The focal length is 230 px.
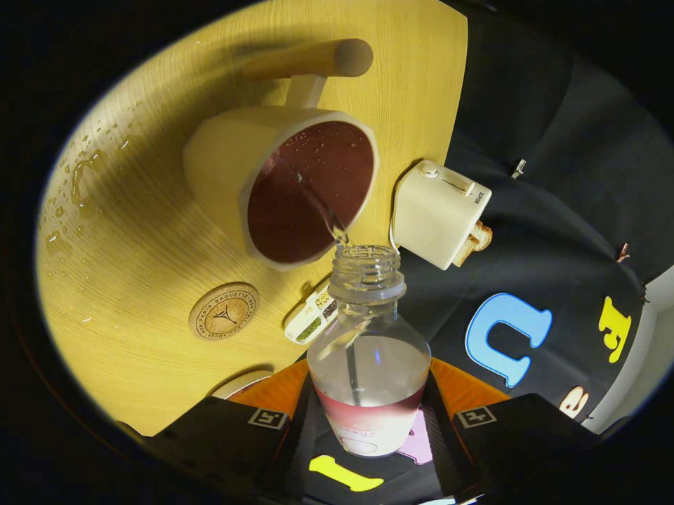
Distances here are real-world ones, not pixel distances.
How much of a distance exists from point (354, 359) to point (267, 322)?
264mm

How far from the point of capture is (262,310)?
29.3cm

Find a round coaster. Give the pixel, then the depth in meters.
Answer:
(223,311), 0.221 meters

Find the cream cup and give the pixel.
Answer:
[284, 186]

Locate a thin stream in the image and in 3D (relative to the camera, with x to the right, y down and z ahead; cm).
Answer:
(323, 210), at (-0.8, -2.6, 12.5)

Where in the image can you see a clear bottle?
(368, 365)

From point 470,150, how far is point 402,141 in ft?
2.536

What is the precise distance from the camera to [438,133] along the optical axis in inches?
15.46

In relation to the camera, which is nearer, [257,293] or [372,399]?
[372,399]

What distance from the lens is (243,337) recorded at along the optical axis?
0.949 feet

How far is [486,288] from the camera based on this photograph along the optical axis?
588mm

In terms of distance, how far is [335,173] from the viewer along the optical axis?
11.6 centimetres

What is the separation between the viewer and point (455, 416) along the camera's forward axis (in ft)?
0.187

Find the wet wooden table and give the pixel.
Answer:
(144, 231)

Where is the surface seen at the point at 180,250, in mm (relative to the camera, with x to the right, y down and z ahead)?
(-126, -3, 152)

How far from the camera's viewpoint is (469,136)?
2.524 ft

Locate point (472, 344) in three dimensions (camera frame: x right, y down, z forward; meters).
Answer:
(0.373, 0.302, 0.519)

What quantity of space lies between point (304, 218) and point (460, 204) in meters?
0.299

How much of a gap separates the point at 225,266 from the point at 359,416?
0.599 feet

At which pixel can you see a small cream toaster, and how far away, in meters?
[437, 214], 0.352 meters

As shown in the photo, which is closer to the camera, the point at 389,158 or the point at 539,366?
the point at 389,158

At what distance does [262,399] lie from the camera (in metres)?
0.084
